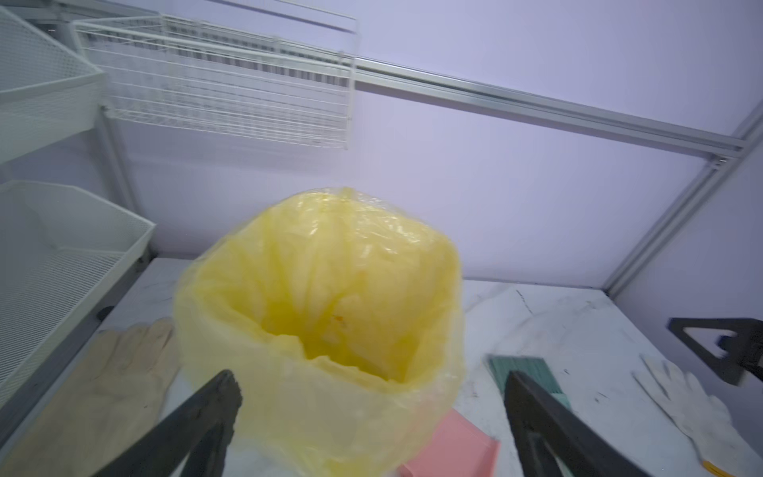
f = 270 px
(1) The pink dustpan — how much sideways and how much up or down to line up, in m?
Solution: right 0.123 m; down 0.339 m
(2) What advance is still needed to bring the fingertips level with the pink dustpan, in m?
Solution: 0.147 m
